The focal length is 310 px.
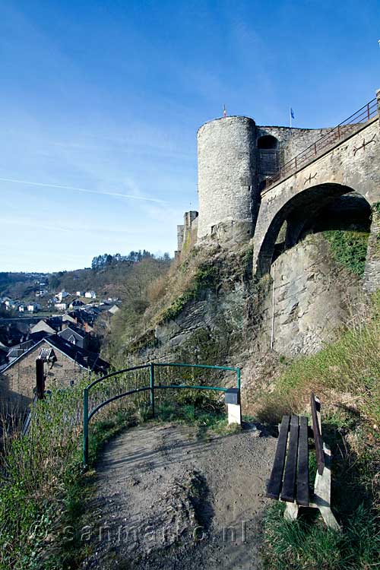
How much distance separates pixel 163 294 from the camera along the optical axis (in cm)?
1869

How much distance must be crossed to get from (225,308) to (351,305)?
20.8ft

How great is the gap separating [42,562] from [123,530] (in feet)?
2.20

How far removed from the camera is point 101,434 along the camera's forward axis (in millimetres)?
4773

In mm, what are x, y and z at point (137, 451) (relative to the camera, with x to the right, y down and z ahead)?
(-707, 2265, 4273)

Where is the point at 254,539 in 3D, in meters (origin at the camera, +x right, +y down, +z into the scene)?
(0.57, 2.23, 2.75)

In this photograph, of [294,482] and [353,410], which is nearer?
[294,482]

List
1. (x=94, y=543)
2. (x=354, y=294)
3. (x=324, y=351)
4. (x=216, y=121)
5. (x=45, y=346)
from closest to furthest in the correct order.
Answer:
(x=94, y=543) → (x=324, y=351) → (x=354, y=294) → (x=216, y=121) → (x=45, y=346)

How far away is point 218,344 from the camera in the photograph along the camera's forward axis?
14125mm

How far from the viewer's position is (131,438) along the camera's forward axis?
4715mm

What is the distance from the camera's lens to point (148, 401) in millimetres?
5945

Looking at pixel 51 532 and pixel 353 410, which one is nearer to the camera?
pixel 51 532

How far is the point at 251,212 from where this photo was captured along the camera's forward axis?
1564 centimetres

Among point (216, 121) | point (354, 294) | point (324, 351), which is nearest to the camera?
point (324, 351)

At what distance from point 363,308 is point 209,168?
478 inches

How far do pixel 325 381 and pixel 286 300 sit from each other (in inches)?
332

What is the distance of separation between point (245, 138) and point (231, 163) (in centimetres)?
144

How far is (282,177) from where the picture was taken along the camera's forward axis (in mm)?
14273

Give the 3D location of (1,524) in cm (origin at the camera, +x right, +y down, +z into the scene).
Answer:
(-169, 214, 281)

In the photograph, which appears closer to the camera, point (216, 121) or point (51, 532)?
point (51, 532)

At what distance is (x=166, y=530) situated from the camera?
9.39 ft

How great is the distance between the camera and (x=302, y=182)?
11625mm

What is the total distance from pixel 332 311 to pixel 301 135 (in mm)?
10531
